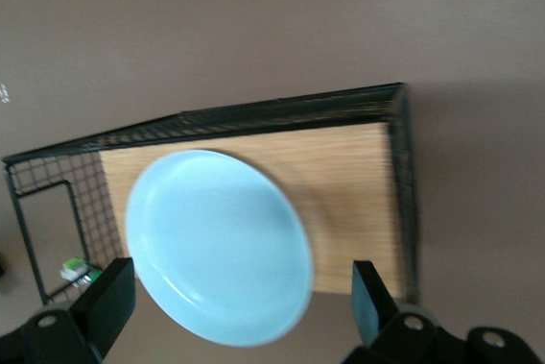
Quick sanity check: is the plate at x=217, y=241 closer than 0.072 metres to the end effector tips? No
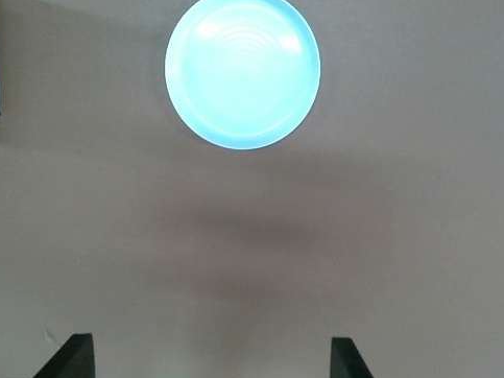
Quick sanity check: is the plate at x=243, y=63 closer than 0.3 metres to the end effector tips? No
